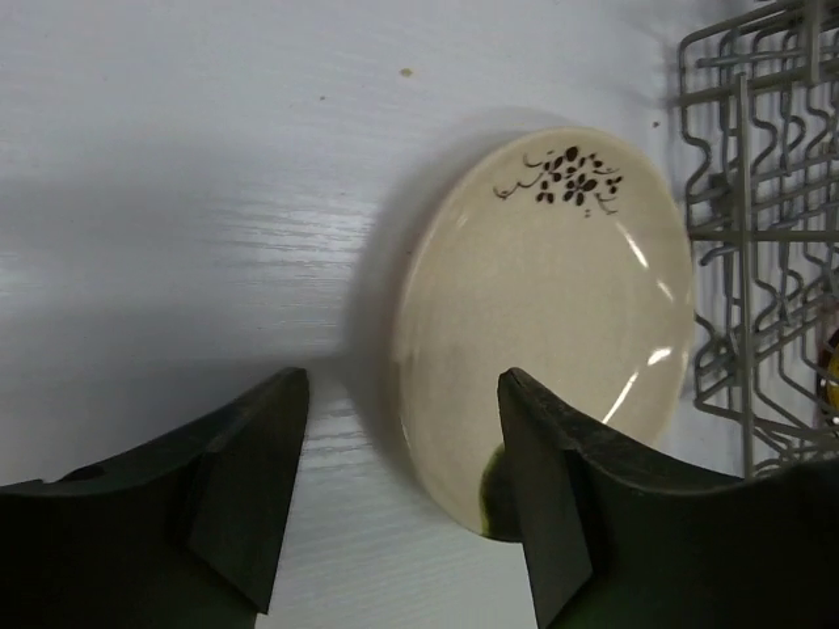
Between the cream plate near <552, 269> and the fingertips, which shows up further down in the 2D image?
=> the fingertips
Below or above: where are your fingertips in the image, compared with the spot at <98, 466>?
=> above
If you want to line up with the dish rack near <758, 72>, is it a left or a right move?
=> right
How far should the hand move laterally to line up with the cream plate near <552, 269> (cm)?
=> right 5.6 centimetres
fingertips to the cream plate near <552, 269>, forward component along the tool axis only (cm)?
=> 5.8 centimetres
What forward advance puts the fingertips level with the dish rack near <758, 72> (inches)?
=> 6.8 inches
